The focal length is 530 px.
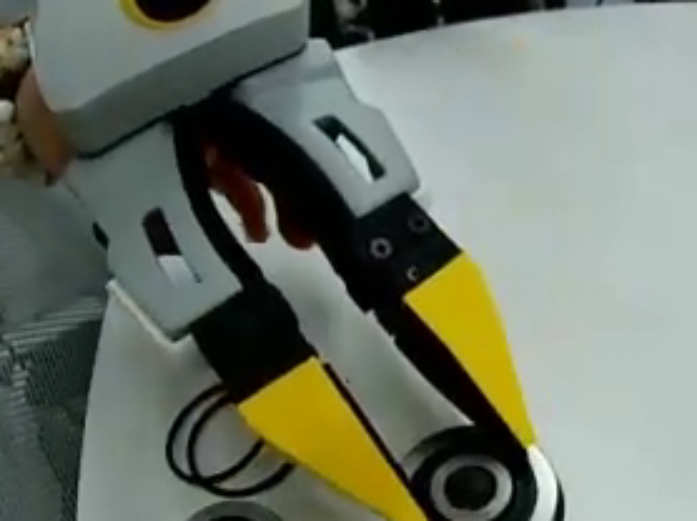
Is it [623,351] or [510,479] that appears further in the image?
[623,351]

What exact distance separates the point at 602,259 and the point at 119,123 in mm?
178

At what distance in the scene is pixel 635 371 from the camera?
0.487ft

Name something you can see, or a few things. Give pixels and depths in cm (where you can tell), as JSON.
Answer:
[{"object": "rubber rings", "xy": [221, 442]}, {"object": "metal wheel", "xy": [480, 512], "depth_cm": 10.8}]

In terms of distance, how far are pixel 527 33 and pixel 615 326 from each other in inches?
17.13

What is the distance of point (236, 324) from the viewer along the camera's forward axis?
11.7cm

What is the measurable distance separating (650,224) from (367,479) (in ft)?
0.57

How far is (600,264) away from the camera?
0.19 metres

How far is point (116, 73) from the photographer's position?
0.11 metres

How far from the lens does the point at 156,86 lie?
120 mm

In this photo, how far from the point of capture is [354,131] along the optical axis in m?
0.14

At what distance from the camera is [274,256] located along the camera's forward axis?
0.25m

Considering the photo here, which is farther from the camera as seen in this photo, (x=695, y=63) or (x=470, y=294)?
(x=695, y=63)

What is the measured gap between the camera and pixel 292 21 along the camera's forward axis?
0.13 metres

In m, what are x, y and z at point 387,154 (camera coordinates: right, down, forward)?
(0.010, -0.028, 0.138)

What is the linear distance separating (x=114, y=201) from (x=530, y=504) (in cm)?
12.5

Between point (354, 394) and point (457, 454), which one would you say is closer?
point (457, 454)

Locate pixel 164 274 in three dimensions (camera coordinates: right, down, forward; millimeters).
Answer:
(-45, 3, 122)
